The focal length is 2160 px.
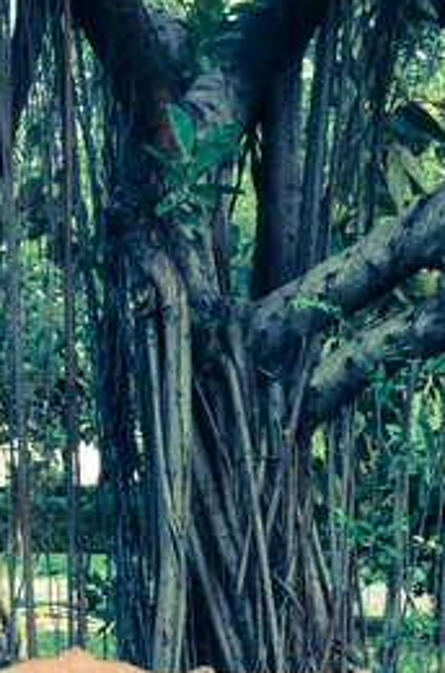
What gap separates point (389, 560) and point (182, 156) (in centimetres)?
146

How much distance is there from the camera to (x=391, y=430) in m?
6.99

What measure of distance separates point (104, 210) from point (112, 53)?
52cm

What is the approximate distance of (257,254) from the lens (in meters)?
7.63

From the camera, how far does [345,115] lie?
723 centimetres

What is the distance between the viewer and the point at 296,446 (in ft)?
22.7

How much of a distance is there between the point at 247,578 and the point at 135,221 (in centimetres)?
124

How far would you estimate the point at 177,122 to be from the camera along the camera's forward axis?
677 centimetres

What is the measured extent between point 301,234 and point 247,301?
335mm

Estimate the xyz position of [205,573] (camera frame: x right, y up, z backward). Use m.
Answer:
(-0.05, -0.75, -6.83)

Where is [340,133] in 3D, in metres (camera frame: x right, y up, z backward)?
(0.39, 0.67, -7.18)

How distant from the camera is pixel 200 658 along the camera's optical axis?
7.05m

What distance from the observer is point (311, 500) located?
6.98m

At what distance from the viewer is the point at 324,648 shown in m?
6.83

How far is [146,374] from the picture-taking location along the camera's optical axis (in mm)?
6999

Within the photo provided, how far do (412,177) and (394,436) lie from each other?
5.90 feet

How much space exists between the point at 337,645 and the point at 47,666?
1447 mm

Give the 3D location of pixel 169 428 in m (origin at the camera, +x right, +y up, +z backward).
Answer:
(-0.17, -0.29, -6.83)
